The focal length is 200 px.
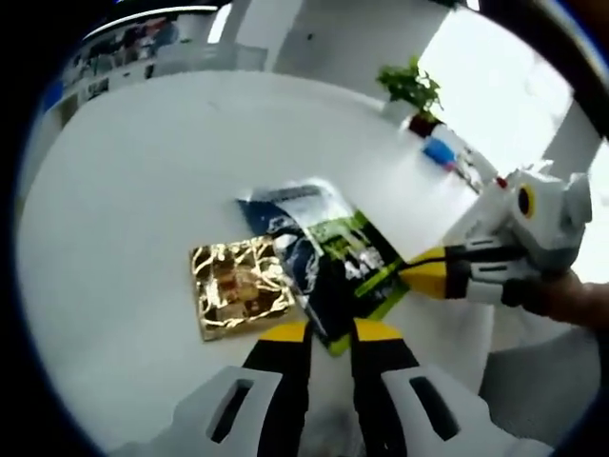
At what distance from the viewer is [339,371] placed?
0.109m

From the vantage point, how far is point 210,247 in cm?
13.0

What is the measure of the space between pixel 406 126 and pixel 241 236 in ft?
3.557

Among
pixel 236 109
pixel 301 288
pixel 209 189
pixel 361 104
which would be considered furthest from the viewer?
pixel 361 104

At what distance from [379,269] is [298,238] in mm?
76

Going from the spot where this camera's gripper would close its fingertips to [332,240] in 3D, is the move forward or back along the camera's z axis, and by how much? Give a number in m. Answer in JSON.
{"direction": "forward", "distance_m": 0.052}

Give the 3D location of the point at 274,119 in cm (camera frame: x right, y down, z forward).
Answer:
(-9.1, -20.9, 31.8)

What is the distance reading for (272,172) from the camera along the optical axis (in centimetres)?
21.2

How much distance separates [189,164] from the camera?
17.4 centimetres

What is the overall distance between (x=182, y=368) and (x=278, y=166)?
0.219 metres

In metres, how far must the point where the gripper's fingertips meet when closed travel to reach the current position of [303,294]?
0.019

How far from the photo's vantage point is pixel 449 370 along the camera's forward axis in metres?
0.130

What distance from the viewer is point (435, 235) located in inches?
10.29

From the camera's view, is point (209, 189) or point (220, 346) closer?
point (220, 346)

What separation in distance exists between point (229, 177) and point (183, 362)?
0.554 ft

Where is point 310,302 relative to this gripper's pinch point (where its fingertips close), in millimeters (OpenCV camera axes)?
(-7, -3, 11)

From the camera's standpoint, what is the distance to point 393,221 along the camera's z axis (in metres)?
0.238

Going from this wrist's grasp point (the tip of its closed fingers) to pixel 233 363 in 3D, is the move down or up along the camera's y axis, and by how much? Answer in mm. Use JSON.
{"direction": "down", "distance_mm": 23}

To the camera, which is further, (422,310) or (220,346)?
(422,310)

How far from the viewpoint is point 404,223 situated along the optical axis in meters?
0.246

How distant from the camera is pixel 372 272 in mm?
170

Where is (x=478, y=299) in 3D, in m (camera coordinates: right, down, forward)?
(0.120, 0.050, 0.118)

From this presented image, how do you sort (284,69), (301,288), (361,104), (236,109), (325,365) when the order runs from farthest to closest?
1. (284,69)
2. (361,104)
3. (236,109)
4. (301,288)
5. (325,365)

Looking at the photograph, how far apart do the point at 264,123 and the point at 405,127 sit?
35.01 inches

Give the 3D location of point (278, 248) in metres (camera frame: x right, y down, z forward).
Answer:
(-0.035, 0.011, 0.152)

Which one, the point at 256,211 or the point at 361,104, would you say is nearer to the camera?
the point at 256,211

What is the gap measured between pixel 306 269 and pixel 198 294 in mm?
81
